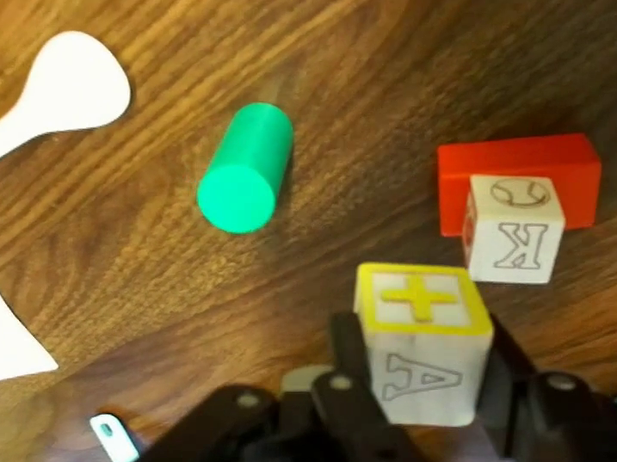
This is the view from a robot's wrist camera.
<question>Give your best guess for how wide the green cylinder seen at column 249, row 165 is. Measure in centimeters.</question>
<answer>The physical width of the green cylinder seen at column 249, row 165 comes out to 2.8 centimetres.</answer>
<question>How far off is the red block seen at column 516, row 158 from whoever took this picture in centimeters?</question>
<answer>Judging by eye, the red block seen at column 516, row 158 is 24.8 centimetres from the camera.</answer>
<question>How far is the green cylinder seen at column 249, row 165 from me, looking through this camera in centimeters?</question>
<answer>The z-distance from the camera to the green cylinder seen at column 249, row 165 is 22.4 centimetres.</answer>
